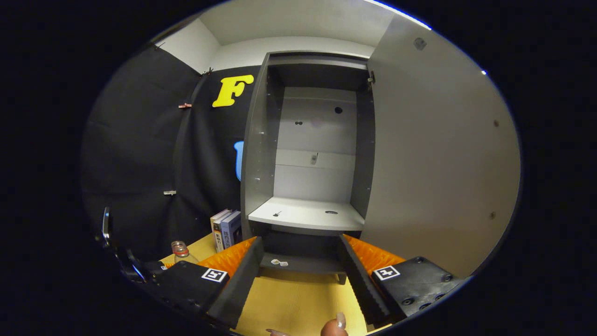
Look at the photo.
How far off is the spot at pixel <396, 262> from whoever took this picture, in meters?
Roughly 0.074 meters.
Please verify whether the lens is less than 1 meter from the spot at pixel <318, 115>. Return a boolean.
true
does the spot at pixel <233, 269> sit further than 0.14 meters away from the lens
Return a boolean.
false
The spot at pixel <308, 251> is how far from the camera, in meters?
I'd say 0.505 meters.
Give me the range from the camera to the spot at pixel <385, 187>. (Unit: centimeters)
It's about 31.0 centimeters away.
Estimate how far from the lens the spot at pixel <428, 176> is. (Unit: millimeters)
Estimated at 178 millimeters.
